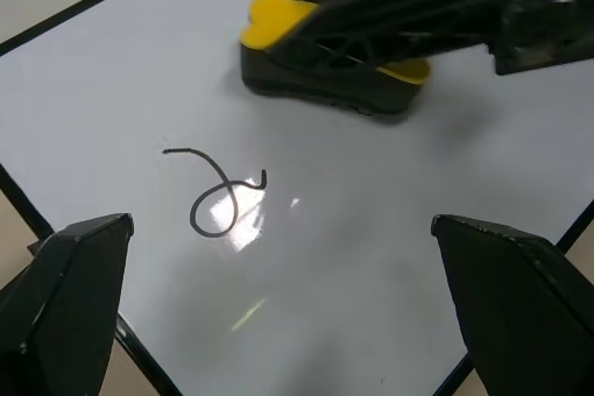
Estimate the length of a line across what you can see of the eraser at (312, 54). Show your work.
Physical size ≈ 7.0 cm
Edge pixels: (240, 38), (426, 80)
Apparent size = √((426 − 240)² + (80 − 38)²) = 191 px
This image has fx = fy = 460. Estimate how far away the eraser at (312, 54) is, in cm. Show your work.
Distance from the camera = focal length × physical size / apparent size = 460 × 7.0 / 191 = 16.9 cm
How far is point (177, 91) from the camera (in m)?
0.185
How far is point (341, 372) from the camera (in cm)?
15.2
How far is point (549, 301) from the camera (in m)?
0.068
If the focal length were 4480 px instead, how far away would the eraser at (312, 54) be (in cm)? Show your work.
Distance from the camera = focal length × physical size / apparent size = 4480 × 7.0 / 191 = 164.2 cm
